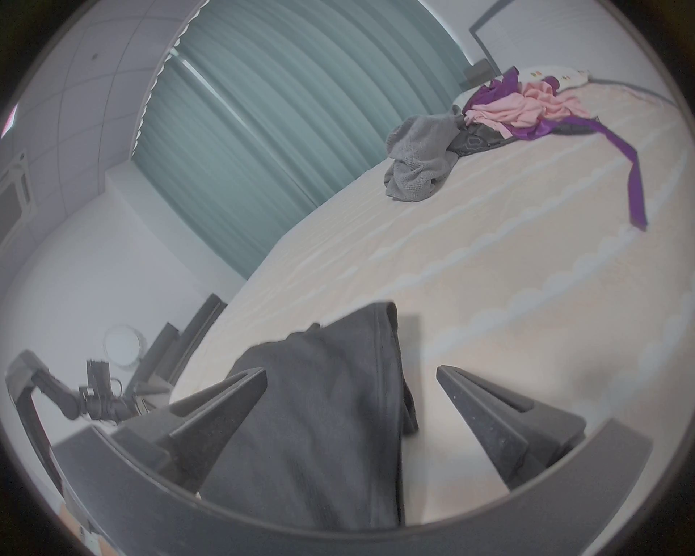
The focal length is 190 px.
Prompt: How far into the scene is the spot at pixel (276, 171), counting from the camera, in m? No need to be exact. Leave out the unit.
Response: 1.48

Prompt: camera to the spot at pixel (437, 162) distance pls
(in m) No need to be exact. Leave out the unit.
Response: 0.28

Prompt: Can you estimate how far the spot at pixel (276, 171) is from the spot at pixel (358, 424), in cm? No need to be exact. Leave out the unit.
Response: 185

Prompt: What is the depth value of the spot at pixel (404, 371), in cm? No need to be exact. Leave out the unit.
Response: 12

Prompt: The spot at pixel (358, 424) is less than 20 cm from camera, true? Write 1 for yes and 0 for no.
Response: 1

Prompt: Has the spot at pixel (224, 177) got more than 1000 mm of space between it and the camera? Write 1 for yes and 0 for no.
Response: 1

